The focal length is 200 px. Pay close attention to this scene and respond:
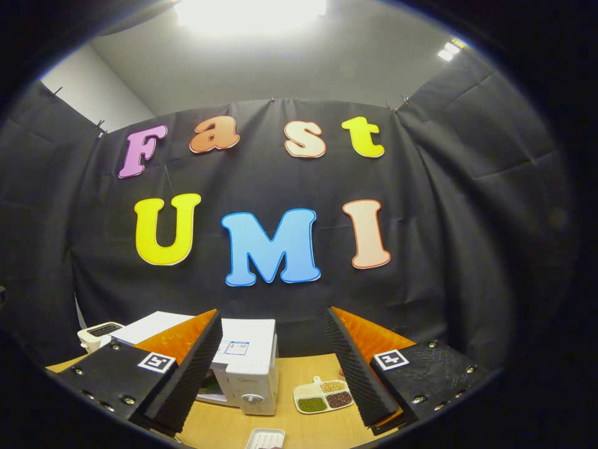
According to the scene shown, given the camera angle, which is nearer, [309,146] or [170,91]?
[309,146]

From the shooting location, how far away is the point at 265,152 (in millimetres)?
776

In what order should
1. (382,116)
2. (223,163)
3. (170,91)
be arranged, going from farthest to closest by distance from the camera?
(170,91)
(382,116)
(223,163)

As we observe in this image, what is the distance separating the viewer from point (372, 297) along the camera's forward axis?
0.71 meters

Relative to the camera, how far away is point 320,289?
70.7 cm

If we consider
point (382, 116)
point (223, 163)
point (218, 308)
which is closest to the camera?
point (218, 308)

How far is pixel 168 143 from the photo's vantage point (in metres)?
0.72

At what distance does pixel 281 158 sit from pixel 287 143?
0.314 ft

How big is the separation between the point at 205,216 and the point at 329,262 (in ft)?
1.67

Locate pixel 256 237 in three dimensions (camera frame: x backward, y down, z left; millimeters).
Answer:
(-712, 55, 151)

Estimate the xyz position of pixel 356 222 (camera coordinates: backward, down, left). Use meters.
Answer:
(-0.771, -0.007, -0.230)

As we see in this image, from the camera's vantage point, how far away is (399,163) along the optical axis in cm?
85.2

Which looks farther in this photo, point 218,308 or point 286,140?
point 286,140

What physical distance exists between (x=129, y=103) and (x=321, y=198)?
230.1 cm

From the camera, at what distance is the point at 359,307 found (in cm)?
70.2

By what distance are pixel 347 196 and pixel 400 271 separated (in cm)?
42.0

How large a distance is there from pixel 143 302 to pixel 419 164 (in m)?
1.44

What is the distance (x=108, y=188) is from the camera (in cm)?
62.9

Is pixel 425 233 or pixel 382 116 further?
pixel 382 116

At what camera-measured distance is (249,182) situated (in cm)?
74.3

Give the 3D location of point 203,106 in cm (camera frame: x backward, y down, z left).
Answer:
(-78.3, -70.9, 47.0)

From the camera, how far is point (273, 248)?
0.71m

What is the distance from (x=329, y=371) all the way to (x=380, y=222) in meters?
0.67
